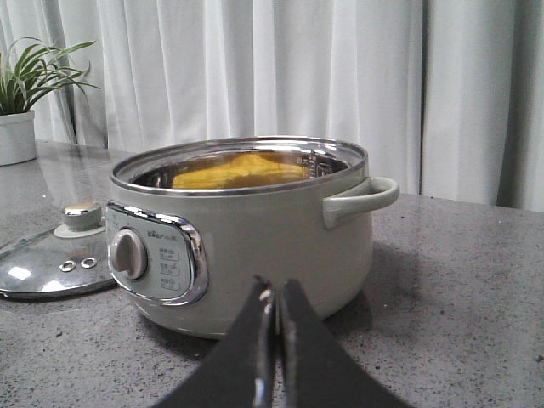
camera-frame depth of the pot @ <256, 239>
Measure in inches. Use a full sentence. The distance between the lens and the pot @ <256, 239> is 11.9in.
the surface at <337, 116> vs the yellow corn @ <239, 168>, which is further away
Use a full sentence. Ranking the surface at <337, 116> and the yellow corn @ <239, 168> by depth, the farther comes out as the surface at <337, 116>.
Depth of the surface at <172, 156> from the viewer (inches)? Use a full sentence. The surface at <172, 156> is at a depth of 18.1in.
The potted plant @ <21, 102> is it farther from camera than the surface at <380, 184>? Yes
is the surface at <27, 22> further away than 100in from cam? No
